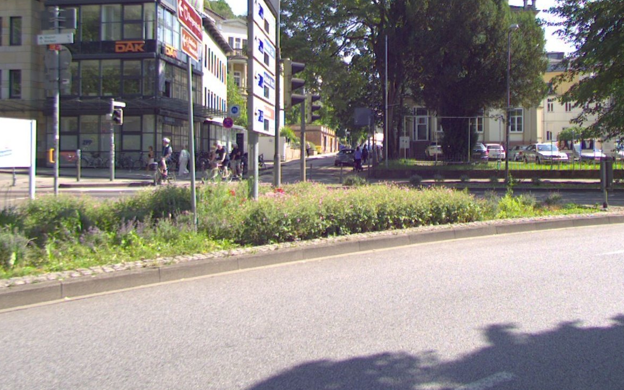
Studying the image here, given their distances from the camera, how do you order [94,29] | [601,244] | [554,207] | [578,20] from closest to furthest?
[601,244]
[554,207]
[578,20]
[94,29]

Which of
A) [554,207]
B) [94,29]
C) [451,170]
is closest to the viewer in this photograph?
[554,207]

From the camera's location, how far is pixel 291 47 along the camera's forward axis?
3617 centimetres

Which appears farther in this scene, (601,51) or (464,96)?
(464,96)

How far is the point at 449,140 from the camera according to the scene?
98.8 ft

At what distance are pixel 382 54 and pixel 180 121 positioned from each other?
46.1ft

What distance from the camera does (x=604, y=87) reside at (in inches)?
897

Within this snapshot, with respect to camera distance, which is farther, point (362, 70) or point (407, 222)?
point (362, 70)

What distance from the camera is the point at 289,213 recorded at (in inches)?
311

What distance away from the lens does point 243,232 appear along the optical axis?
25.3 feet

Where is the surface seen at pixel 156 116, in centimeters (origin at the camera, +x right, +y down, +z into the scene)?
(-964, -469, 3311)

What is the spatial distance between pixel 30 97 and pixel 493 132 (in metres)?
37.7

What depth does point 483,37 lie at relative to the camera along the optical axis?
26436 millimetres

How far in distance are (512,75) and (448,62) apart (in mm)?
4360

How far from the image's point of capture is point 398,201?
9007mm

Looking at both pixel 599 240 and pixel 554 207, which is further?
pixel 554 207

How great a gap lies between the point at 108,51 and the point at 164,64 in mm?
3341

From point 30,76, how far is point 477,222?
1308 inches

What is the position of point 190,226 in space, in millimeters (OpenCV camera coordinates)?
(-1705, 422, 7625)

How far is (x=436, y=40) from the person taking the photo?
26.2m

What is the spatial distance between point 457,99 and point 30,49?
26906 millimetres

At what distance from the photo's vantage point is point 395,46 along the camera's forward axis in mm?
30031

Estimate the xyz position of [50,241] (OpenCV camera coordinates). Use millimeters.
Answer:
(-3434, 577, 7221)
